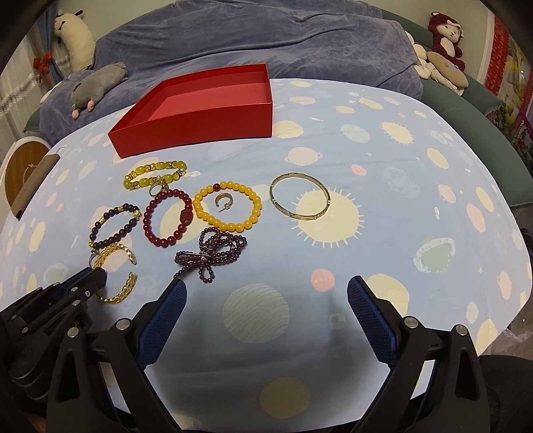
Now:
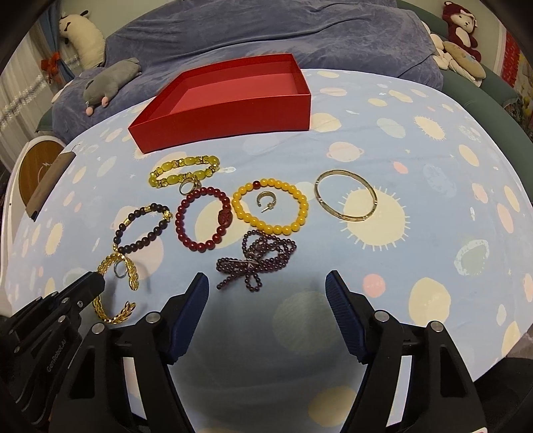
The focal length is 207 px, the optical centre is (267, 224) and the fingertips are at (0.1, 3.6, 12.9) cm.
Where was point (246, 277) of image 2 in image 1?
[200, 269]
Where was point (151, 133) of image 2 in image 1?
[129, 139]
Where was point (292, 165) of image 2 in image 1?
[251, 169]
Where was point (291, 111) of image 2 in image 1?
[255, 119]
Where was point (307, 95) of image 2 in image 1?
[269, 103]
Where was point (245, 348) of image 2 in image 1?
[197, 335]
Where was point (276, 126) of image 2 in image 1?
[241, 133]
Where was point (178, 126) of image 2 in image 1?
[154, 132]
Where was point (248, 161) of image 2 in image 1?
[211, 165]
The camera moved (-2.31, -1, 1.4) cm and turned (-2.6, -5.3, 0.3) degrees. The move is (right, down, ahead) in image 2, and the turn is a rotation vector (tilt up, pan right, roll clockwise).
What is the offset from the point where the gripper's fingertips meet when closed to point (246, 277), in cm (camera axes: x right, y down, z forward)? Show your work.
Same point in image 1: (200, 269)
Lens distortion: too large to triangulate
Depth by eye ≈ 14.6 cm
Right of the camera = (x − centre x) × depth ÷ focal length = (246 − 267) × 14.6 ÷ 207 = -1.5 cm
Down from the camera = (y − centre y) × depth ÷ focal length = (277 − 224) × 14.6 ÷ 207 = 3.7 cm
From the fingertips = (right, down, depth) − fingertips = (-1.5, 3.7, 14.6) − (0.1, 3.6, 12.9) = (-1.6, 0.1, 1.7) cm
Between the fingers? no
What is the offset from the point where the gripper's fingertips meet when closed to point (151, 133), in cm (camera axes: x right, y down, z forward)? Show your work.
Same point in image 1: (129, 139)
Lens distortion: too large to triangulate
Depth by eye ≈ 22.4 cm
Right of the camera ≈ -15.4 cm
Down from the camera ≈ -12.1 cm
From the fingertips = (right, down, depth) − fingertips = (-15.4, -12.1, 22.4) − (0.1, 3.6, 12.9) = (-15.5, -15.7, 9.5) cm
Between the fingers? no
